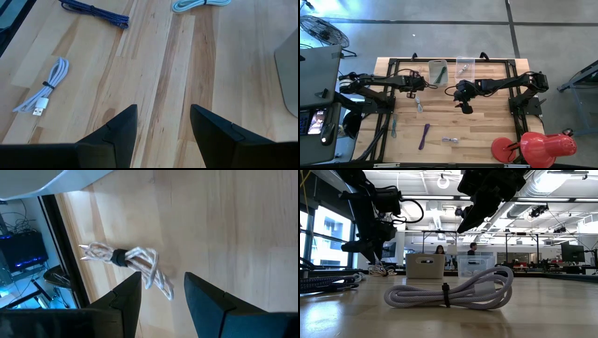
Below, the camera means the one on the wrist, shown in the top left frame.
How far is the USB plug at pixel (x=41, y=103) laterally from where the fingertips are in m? left 0.190 metres
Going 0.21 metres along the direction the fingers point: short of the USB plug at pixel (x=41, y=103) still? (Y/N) N
